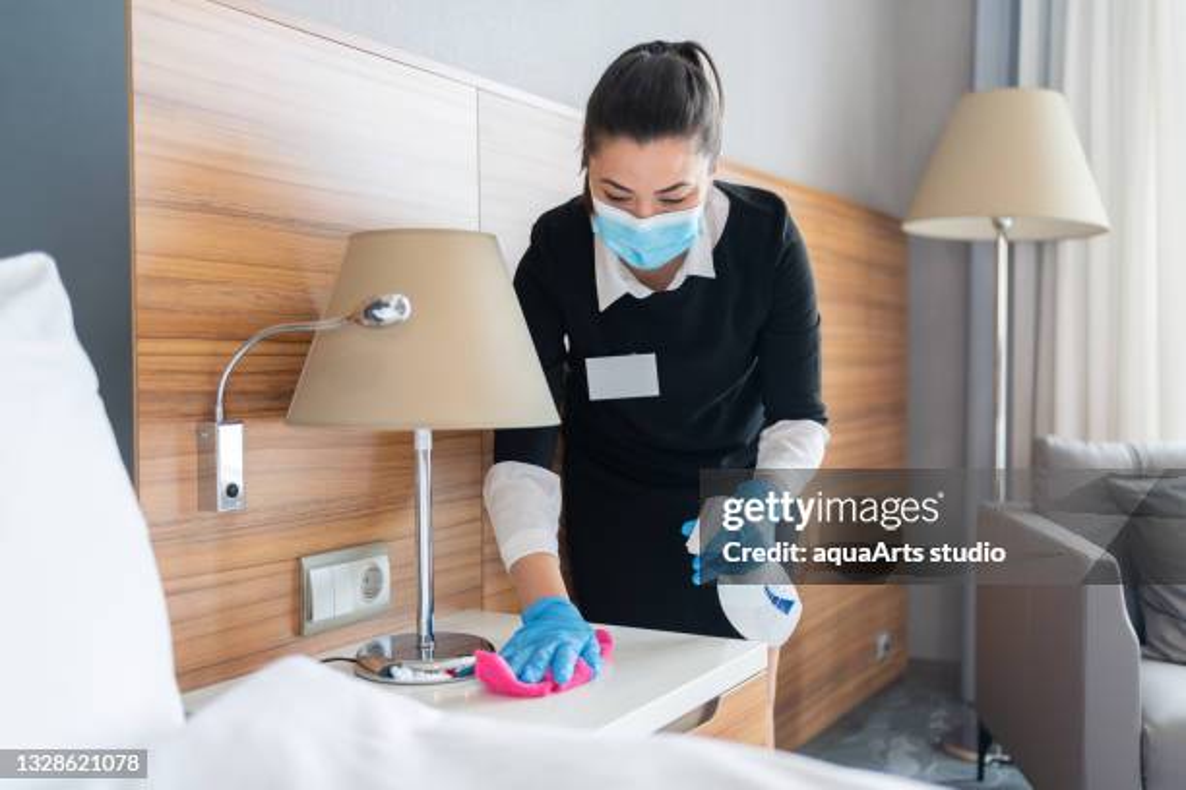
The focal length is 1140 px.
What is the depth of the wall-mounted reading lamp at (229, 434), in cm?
130.2
